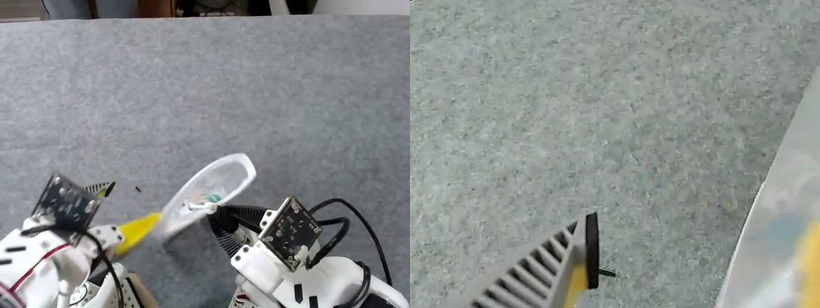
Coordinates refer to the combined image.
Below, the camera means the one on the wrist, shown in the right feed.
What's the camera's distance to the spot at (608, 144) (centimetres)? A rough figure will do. 37
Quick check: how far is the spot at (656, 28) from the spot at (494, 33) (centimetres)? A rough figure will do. 16
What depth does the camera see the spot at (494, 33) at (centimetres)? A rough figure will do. 46
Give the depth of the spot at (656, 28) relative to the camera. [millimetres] 428
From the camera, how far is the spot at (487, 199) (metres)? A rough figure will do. 0.37
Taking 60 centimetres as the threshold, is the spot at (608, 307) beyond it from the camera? no
